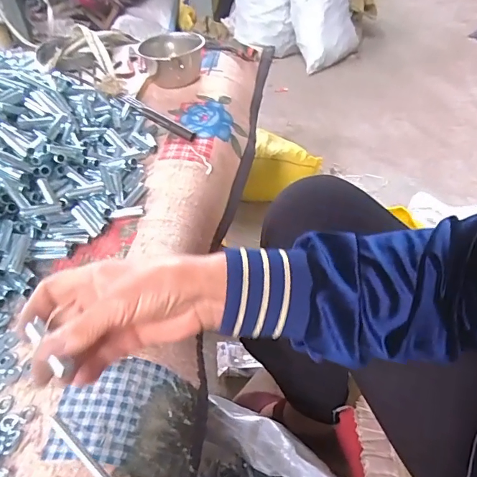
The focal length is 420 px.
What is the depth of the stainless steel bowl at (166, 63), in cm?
77.1
